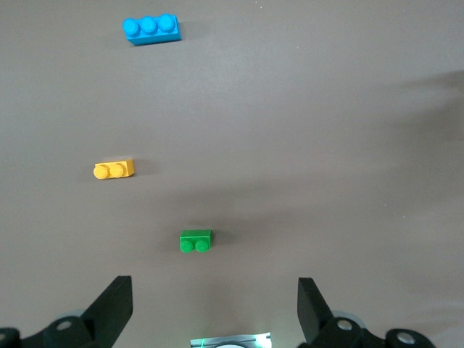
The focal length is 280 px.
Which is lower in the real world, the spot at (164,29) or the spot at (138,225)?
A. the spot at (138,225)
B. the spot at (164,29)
A.
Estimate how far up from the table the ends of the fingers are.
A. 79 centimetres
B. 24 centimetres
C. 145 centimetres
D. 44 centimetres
D.
